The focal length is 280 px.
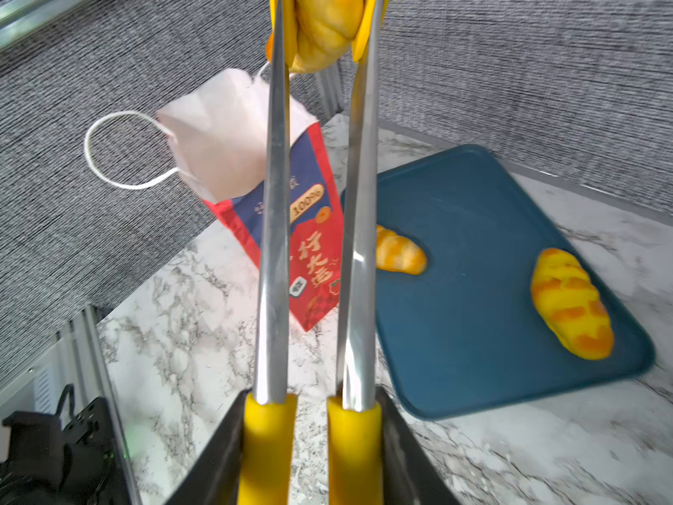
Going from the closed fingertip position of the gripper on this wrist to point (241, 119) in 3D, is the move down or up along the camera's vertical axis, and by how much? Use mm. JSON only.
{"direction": "up", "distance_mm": 215}

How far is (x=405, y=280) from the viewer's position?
431 millimetres

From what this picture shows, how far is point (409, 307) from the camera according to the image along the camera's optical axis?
40.7cm

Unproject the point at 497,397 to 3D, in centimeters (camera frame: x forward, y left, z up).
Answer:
(33.3, -17.6, -14.8)

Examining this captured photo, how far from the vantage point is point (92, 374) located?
0.469 m

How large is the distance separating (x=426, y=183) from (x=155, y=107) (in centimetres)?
51.4

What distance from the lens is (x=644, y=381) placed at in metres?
0.319

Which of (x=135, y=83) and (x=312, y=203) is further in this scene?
(x=135, y=83)

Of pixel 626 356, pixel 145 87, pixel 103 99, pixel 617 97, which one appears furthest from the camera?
pixel 145 87

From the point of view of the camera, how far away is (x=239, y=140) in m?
0.375

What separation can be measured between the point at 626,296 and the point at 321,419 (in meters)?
0.386

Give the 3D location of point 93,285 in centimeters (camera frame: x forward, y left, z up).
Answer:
(55.4, 51.4, -6.6)

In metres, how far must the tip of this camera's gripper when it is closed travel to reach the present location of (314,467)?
0.303

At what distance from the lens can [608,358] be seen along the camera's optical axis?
1.088ft

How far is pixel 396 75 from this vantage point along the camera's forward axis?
0.567 m

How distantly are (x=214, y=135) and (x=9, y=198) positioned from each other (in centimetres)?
37.4

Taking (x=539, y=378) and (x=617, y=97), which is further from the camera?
(x=617, y=97)

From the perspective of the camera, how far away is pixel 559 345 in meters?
0.347

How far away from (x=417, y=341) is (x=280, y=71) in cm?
35.7

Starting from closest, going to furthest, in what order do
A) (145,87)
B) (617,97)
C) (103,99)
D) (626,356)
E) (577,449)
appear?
(577,449) < (626,356) < (617,97) < (103,99) < (145,87)

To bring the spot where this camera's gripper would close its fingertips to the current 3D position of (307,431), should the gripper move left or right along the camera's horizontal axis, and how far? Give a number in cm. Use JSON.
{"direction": "left", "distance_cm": 3.0}

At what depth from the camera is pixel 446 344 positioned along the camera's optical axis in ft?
1.222

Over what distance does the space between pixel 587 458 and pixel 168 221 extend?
2.411 ft

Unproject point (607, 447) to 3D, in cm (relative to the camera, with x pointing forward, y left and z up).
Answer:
(29.7, -25.5, -17.3)

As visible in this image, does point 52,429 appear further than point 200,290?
No

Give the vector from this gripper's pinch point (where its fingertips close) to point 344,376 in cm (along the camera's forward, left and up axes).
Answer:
(-2.0, -1.0, 1.8)

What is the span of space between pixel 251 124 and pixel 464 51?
0.348 metres
